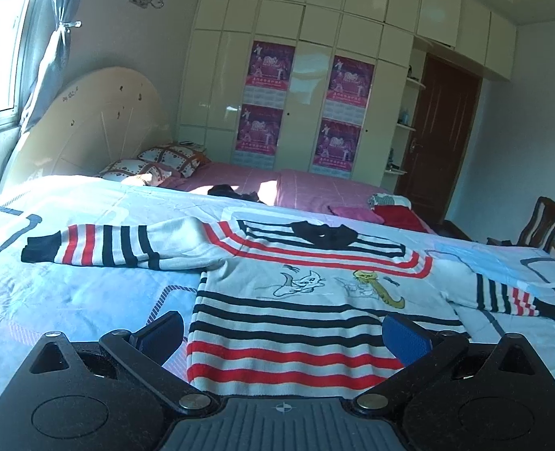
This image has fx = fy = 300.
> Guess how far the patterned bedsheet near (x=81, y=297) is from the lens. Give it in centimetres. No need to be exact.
Approx. 34 cm
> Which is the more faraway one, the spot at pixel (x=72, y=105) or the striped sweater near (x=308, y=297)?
The spot at pixel (x=72, y=105)
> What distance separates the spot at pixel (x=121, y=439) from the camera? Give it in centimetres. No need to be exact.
Approx. 4 cm
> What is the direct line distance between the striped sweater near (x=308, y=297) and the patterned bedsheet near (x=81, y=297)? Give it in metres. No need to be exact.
Approx. 0.33 m
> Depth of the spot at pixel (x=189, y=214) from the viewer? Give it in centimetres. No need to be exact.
Approx. 65 cm
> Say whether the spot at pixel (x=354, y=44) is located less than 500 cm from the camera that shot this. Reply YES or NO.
YES
